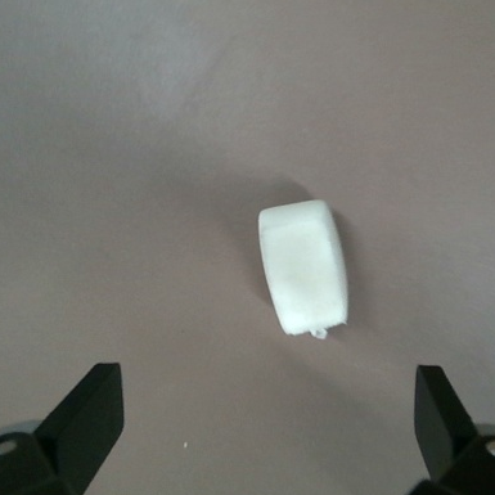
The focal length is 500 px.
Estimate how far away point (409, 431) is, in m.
0.28
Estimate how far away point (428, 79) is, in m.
0.26
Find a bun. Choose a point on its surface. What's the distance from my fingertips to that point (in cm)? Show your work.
Where the fingertips would meet: pixel (268, 394), depth ≈ 16.4 cm
Bun: pixel (304, 266), depth ≈ 22.9 cm
Forward = object depth - fingertip depth = 22.9 - 16.4 = 6.5 cm
Right of the fingertips ≈ 1.2 cm
Down from the fingertips ≈ -3.4 cm
Total distance = √(forward² + right² + down²) = √(6.5² + 1.2² + (-3.4)²) = 7.4 cm
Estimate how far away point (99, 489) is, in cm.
28.2
